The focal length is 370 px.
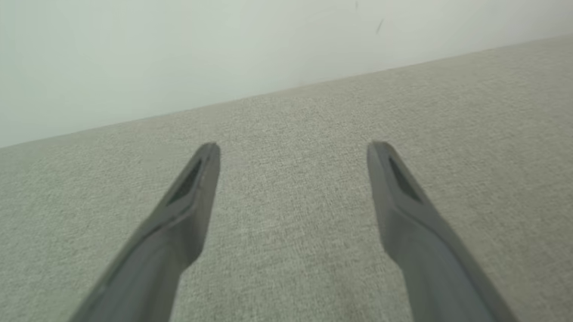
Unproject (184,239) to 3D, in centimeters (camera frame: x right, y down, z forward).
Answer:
(-2.2, 1.7, 8.0)

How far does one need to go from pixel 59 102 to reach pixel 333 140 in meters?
0.419

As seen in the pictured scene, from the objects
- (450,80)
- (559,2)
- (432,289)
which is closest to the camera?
(432,289)

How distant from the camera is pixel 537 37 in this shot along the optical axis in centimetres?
56.2

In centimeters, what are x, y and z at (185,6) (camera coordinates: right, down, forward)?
(-12.7, -19.6, 45.4)

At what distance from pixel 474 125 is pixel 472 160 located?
0.041 meters

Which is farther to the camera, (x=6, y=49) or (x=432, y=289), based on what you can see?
(x=6, y=49)

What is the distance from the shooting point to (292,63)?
1.699 feet

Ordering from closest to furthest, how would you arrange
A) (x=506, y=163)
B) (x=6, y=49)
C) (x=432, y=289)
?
(x=432, y=289)
(x=506, y=163)
(x=6, y=49)

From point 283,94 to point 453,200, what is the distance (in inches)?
7.74

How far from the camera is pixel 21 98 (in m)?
0.478

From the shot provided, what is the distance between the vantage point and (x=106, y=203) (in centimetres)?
23.3

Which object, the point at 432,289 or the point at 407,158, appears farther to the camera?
the point at 407,158

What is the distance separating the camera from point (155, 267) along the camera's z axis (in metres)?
0.070

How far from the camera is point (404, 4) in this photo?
1.642 ft

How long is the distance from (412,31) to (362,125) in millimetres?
331

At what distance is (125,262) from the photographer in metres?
0.069

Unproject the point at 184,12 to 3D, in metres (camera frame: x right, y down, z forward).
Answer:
(-0.130, -0.189, 0.457)

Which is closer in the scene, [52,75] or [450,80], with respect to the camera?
[450,80]

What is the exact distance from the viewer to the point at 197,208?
8.4cm

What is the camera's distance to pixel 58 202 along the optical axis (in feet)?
0.796

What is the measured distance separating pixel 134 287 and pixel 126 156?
237 mm

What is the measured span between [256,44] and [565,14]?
48.7 centimetres
